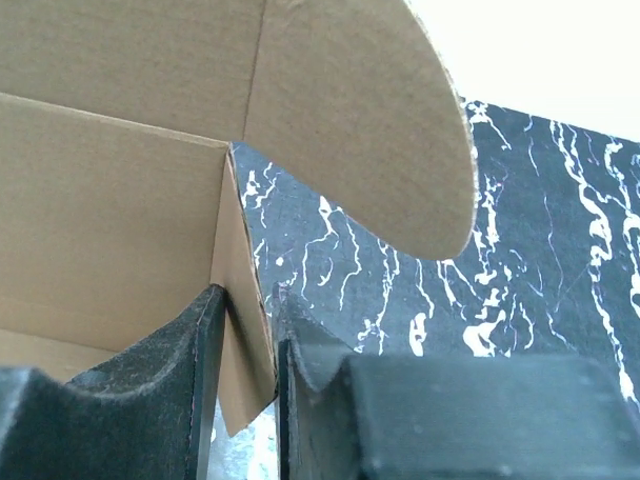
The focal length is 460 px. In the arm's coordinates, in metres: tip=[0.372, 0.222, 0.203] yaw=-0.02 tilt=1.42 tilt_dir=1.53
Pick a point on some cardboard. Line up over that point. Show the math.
Cardboard: at (40, 105)
Going straight down, the gripper lands at: (245, 293)
Gap right in the image ≈ -0.063 m
Gap up in the image ≈ 0.039 m
Image right, in the arm's axes = (cos(yaw), sin(yaw)) = (cos(-0.02), sin(-0.02)) = (1.000, -0.020)
Image up, in the arm's axes = (-sin(yaw), cos(yaw)) = (0.020, 1.000)
Move = gap right × image right + gap up × image up = -0.063 × (1.000, -0.020) + 0.039 × (0.020, 1.000) = (-0.062, 0.040) m
Goal = tip + move = (0.372, 0.222) + (-0.062, 0.040) = (0.310, 0.262) m
Distance to move = √((-0.062)² + 0.040²) = 0.074 m
Already lined up (within 0.02 m)? 0.074 ≥ 0.02, so no
